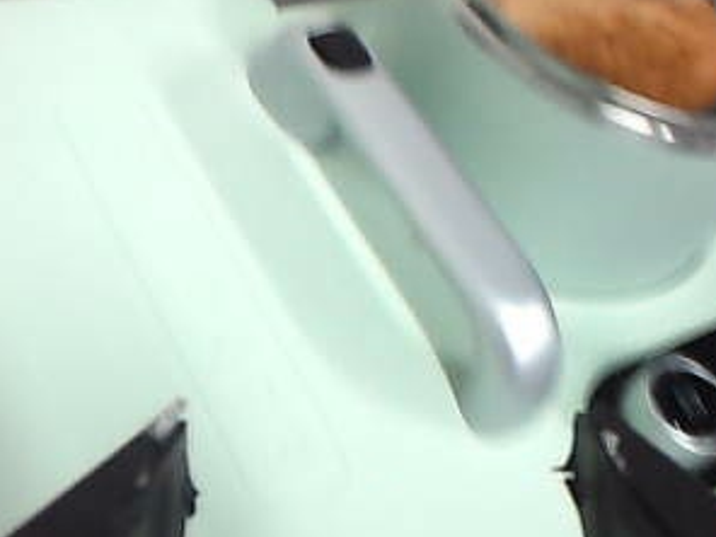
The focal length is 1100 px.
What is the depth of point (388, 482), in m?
0.28
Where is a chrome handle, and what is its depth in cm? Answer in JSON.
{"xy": [480, 303], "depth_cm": 28.4}
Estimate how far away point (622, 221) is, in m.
0.35
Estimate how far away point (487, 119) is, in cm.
34.0
